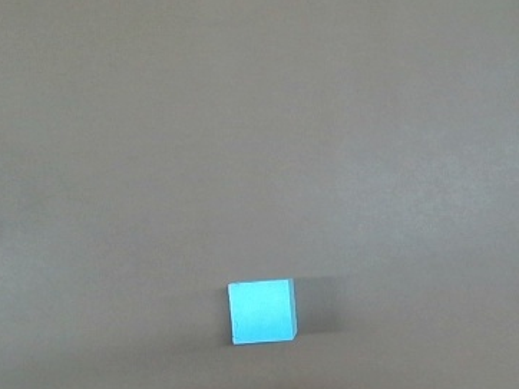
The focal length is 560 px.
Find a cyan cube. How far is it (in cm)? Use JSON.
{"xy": [264, 306], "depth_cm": 53.9}
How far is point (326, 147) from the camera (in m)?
0.59
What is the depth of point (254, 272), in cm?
59.9
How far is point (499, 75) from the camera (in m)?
0.59
